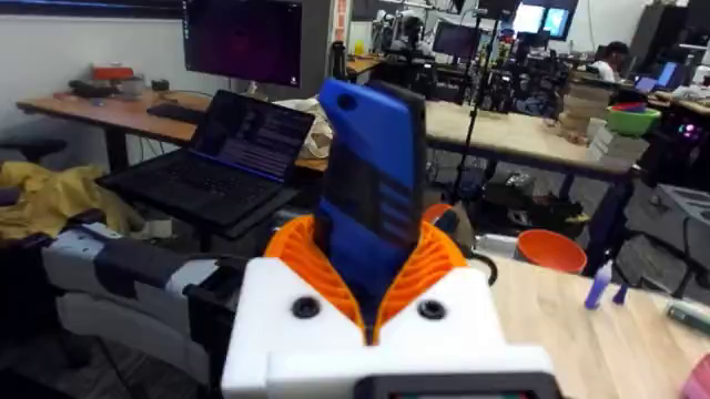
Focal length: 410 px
Prompt: For this image, determine the depth of the spot at (173, 109). Reply in plain English.
Response: The distance between the camera and the spot at (173, 109) comes out to 181 cm.

Prompt: Tell me the distance from the camera to the spot at (411, 47). Reply in plain English.
Response: The camera is separated from the spot at (411, 47) by 365 cm.

Prompt: Compared to the spot at (225, 121), how much farther from the lens is the spot at (590, 48)? Reply in plain English.
Response: Subtracting the depth of the spot at (225, 121) from that of the spot at (590, 48) gives 431 cm.

Prompt: Determine whether the spot at (676, 276) is positioned at a distance of less than 350 cm from the camera. Yes or no?
Response: Yes.

Prompt: Guess how far the spot at (122, 223) is from the lens. Reply in plain English.
Response: Along the camera's viewing axis, the spot at (122, 223) is 160 cm out.

Prompt: From the spot at (590, 48), how far is the spot at (190, 144)? Reply in plain English.
Response: The straight-line distance between the spot at (590, 48) and the spot at (190, 144) is 584 cm.

